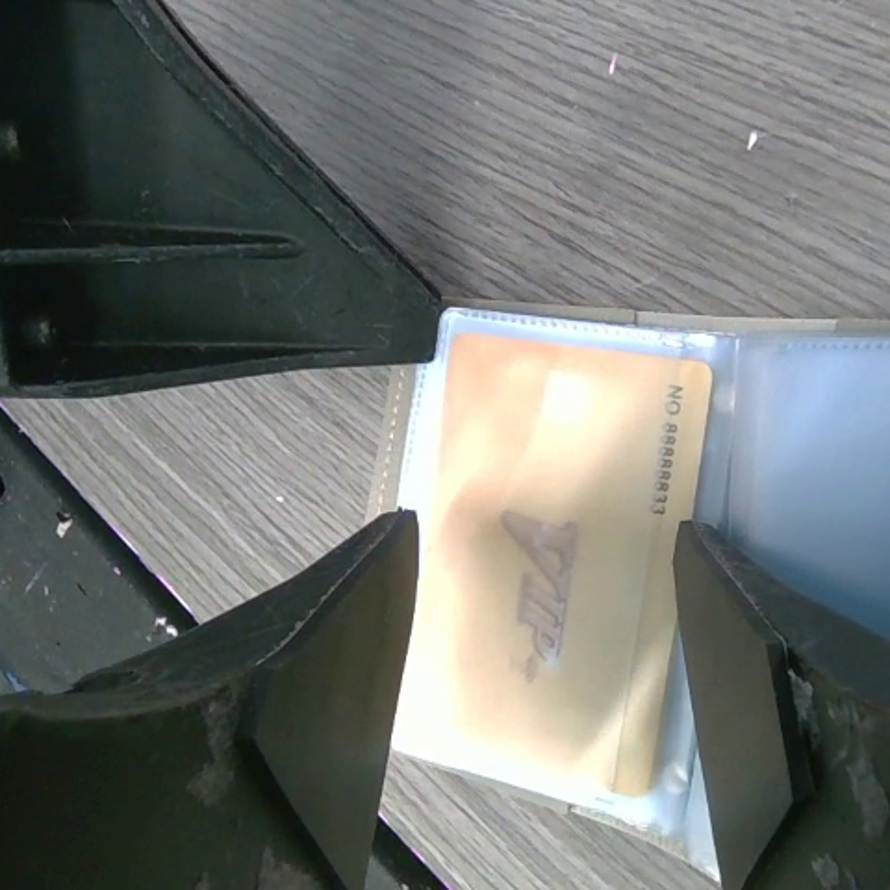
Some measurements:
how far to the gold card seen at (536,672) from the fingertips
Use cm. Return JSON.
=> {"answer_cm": 2.8}
